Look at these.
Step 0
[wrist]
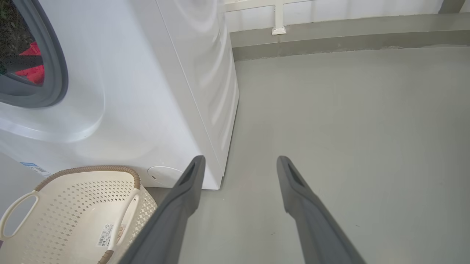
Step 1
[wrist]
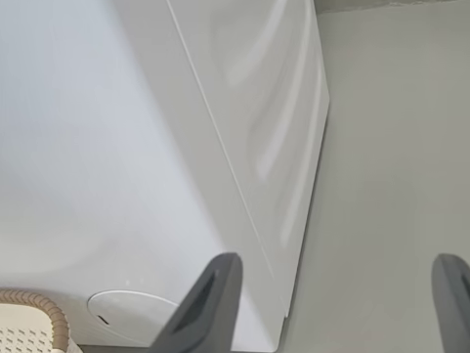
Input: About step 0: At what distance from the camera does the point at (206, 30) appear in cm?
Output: 35.0 centimeters
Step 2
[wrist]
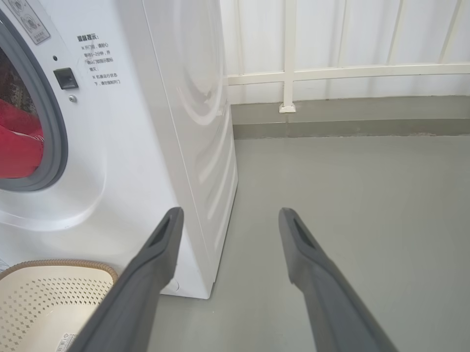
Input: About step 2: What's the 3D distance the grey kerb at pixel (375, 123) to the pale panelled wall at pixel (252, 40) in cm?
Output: 56.5 centimeters
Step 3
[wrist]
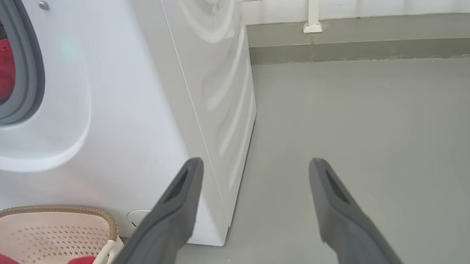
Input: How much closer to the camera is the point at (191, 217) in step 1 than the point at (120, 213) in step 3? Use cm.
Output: 14.6 centimeters
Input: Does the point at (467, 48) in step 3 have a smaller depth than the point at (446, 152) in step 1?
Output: No
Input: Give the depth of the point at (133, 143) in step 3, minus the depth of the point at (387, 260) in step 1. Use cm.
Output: -17.3 centimeters
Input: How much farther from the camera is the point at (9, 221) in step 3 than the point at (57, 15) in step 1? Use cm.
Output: 25.5 centimeters
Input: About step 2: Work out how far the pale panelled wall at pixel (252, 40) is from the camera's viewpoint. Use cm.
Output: 91.8 centimeters
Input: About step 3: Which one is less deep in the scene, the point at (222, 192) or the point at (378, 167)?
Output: The point at (222, 192)
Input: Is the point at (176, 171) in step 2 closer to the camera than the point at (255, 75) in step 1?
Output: Yes
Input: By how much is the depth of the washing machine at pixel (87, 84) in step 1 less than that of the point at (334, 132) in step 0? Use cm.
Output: 26.5 centimeters
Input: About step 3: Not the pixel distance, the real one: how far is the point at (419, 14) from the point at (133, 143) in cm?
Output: 115.1 centimeters
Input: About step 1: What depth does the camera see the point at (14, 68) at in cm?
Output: 25.8 centimeters
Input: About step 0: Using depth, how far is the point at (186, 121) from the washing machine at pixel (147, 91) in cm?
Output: 6.9 centimeters
